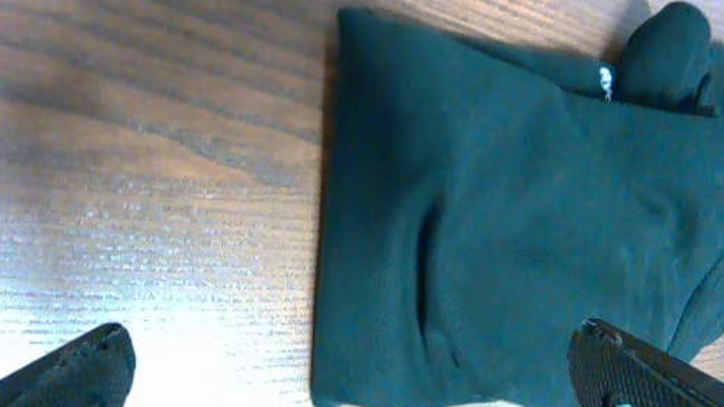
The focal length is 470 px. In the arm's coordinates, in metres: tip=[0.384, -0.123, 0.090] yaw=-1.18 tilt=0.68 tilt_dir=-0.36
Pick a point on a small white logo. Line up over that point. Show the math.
Small white logo: at (604, 72)
Where the gripper would land: (228, 271)
Offset right in the picture ≈ 0.203 m
Offset up in the picture ≈ 0.101 m
Picture right, in the arm's axes = (cos(yaw), sin(yaw)) = (cos(-1.18), sin(-1.18)) = (0.381, -0.925)
Picture up, in the arm's axes = (-sin(yaw), cos(yaw)) = (0.925, 0.381)
Move = offset right * picture right + offset up * picture up = 0.203 * (0.381, -0.925) + 0.101 * (0.925, 0.381) = (0.171, -0.149) m
Target = tip + move = (0.384, -0.123) + (0.171, -0.149) = (0.555, -0.272) m
Distance to move = sqrt(0.171^2 + (-0.149)^2) = 0.227 m
Lined up before moving (within 0.02 m)? 0.227 >= 0.02, so no
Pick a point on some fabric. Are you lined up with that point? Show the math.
Fabric: at (541, 207)
Where the gripper would land: (228, 271)
Offset right in the picture ≈ 0.139 m
Offset up in the picture ≈ 0.025 m
Picture right, in the arm's axes = (cos(yaw), sin(yaw)) = (cos(-1.18), sin(-1.18)) = (0.381, -0.925)
Picture up, in the arm's axes = (-sin(yaw), cos(yaw)) = (0.925, 0.381)
Move = offset right * picture right + offset up * picture up = 0.139 * (0.381, -0.925) + 0.025 * (0.925, 0.381) = (0.076, -0.119) m
Target = tip + move = (0.384, -0.123) + (0.076, -0.119) = (0.460, -0.242) m
Distance to move = sqrt(0.076^2 + (-0.119)^2) = 0.141 m
Lined up (within 0.02 m)? 0.141 >= 0.02, so no
